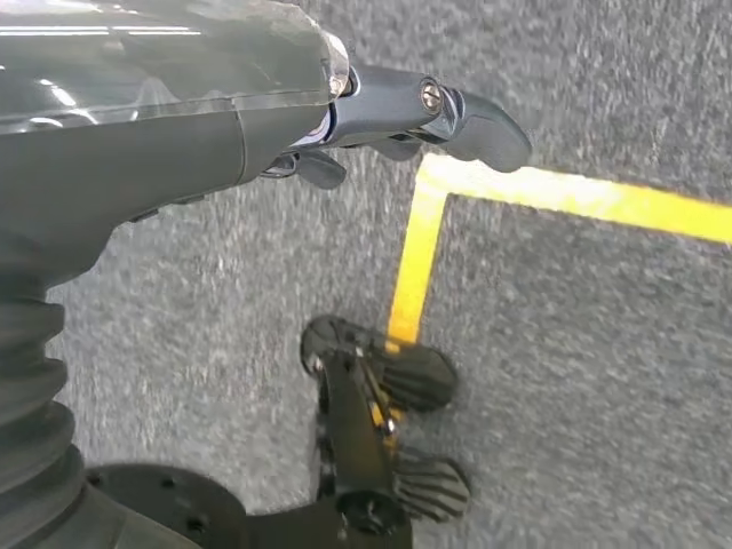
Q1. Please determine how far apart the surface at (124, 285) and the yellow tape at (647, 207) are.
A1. 26.8 cm

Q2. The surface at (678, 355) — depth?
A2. 19.1 cm

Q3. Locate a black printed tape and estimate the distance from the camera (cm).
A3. There isn't a black printed tape in this view.

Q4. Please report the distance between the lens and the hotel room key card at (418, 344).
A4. I'd need a view that shows the hotel room key card, and this one doesn't.

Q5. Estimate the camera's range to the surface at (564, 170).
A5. 19.6 cm

